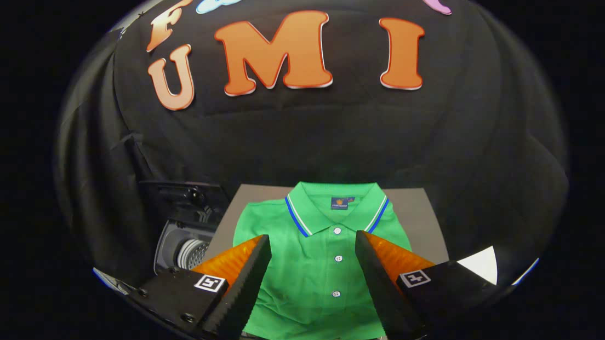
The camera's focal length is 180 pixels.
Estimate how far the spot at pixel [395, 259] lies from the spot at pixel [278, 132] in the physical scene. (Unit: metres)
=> 0.598 m
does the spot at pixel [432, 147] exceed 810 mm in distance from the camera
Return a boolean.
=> false
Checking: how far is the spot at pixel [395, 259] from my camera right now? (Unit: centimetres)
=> 9.6 cm
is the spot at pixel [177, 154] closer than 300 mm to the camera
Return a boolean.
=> false
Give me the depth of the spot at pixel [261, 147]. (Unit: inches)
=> 27.0 in
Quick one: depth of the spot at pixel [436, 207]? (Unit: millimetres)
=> 753 mm
